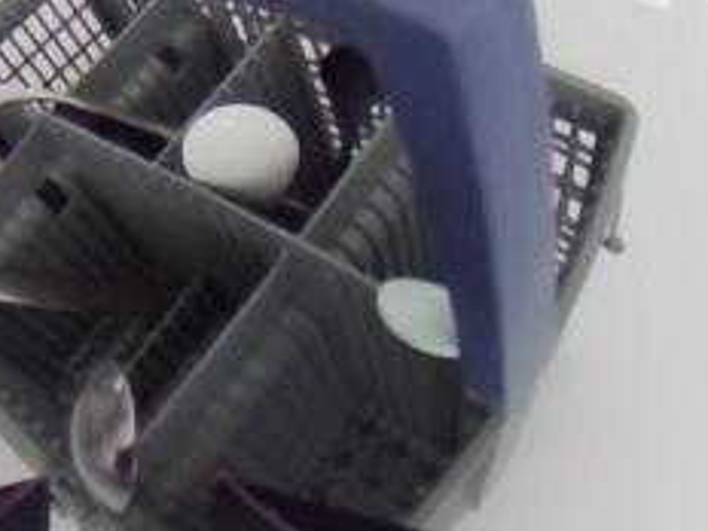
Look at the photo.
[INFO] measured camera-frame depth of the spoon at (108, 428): 0.11 m
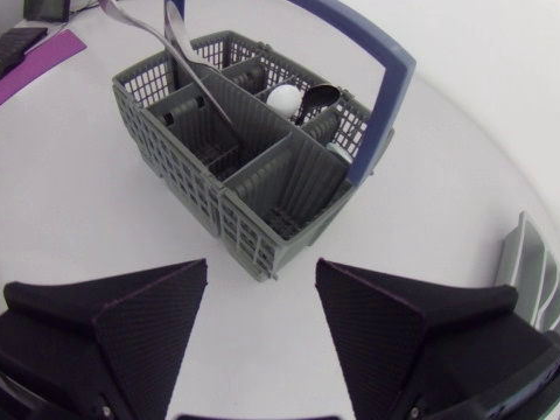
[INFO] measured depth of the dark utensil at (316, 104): 0.23 m
